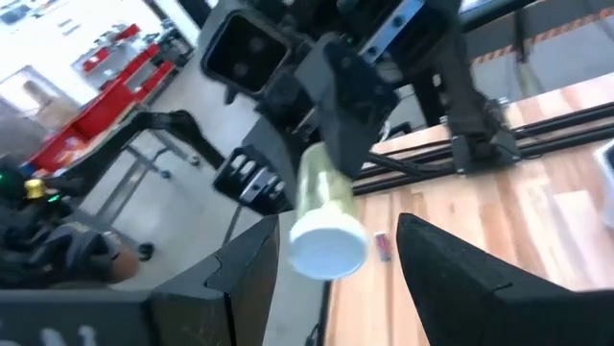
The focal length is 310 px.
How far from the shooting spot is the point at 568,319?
43mm

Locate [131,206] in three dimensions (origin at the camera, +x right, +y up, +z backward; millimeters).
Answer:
(-2361, -404, -4084)

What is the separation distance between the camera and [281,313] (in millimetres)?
1799

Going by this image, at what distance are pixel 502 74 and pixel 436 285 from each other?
7.318ft

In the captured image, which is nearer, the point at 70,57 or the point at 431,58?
the point at 431,58

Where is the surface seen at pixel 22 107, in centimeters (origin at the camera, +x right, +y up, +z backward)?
(-364.8, 86.7, -389.0)

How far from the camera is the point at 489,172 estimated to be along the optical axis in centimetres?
67.3

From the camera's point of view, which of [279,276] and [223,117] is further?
[223,117]

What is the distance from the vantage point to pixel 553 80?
1716mm

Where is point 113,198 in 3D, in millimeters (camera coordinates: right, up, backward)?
(-2174, -252, -3406)

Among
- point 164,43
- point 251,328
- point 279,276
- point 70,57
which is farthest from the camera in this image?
point 164,43

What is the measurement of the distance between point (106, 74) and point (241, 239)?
550.6 centimetres

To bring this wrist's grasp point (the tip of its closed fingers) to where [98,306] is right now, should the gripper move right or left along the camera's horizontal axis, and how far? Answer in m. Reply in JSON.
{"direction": "left", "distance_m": 0.035}

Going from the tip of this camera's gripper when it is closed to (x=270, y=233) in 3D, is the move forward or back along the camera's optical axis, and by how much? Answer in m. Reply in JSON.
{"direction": "back", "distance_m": 0.019}

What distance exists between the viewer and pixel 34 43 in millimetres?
3941

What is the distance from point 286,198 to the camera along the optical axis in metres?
0.245

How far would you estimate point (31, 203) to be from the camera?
548mm

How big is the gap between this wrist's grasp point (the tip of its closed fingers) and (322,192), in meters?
0.016

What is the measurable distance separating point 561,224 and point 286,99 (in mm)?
575

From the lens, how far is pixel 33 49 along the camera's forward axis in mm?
3938

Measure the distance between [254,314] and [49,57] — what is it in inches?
215.78

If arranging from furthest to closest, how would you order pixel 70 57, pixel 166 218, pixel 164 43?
1. pixel 164 43
2. pixel 70 57
3. pixel 166 218

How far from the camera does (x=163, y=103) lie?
4.944m

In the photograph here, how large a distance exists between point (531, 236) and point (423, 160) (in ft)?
0.978

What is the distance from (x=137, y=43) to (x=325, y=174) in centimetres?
565.7

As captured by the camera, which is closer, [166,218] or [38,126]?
[166,218]

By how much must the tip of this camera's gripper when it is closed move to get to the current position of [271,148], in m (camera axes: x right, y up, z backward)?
(-0.034, 0.035, -0.077)
